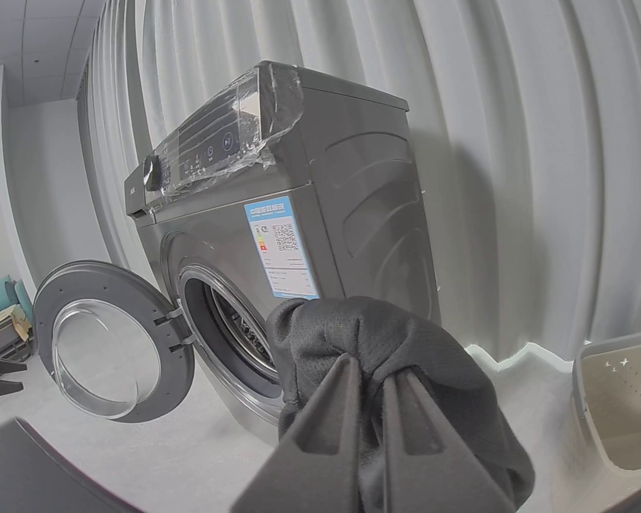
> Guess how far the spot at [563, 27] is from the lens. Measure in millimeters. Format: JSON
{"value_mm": 260}
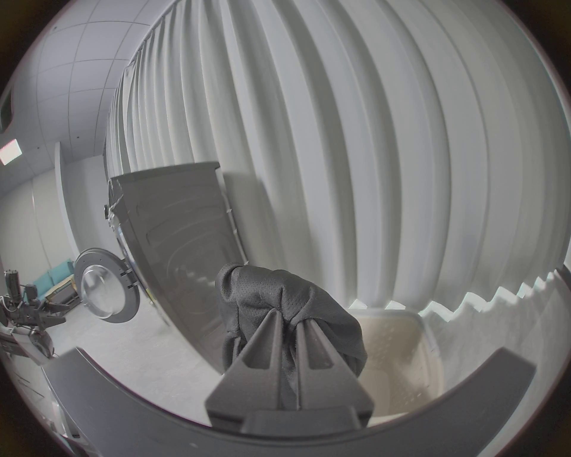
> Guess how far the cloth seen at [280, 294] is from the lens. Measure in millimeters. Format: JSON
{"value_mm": 85}
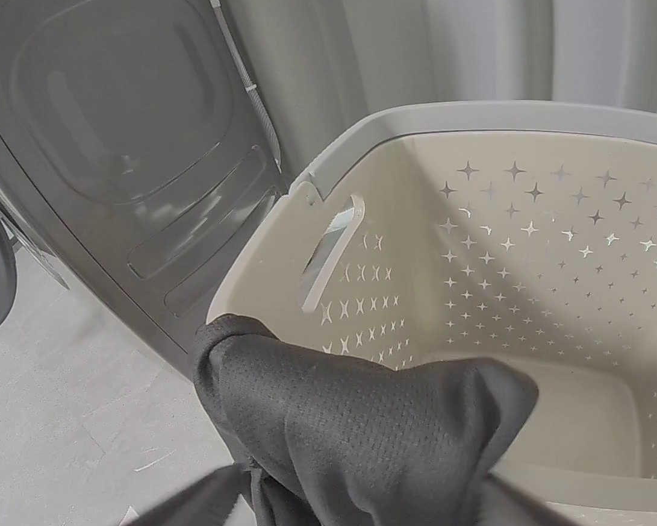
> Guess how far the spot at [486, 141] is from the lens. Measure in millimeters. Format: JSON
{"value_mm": 238}
